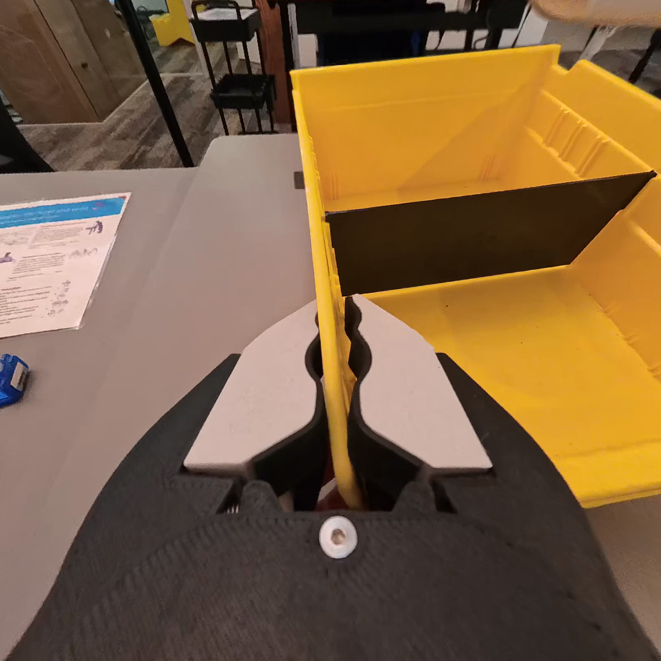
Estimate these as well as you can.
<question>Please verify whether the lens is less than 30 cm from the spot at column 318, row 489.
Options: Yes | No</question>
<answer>Yes</answer>
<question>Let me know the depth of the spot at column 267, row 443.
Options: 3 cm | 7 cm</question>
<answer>7 cm</answer>
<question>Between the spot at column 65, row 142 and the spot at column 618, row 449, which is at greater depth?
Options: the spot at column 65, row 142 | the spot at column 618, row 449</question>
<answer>the spot at column 65, row 142</answer>
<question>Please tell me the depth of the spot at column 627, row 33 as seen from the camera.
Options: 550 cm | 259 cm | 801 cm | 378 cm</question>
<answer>378 cm</answer>
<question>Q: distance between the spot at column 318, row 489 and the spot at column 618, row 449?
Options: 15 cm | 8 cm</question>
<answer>15 cm</answer>
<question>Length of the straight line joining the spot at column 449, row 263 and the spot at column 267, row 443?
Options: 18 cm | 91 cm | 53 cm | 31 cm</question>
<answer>18 cm</answer>
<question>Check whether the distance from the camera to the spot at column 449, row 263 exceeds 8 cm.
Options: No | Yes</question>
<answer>Yes</answer>
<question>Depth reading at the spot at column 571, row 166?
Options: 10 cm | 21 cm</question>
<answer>21 cm</answer>
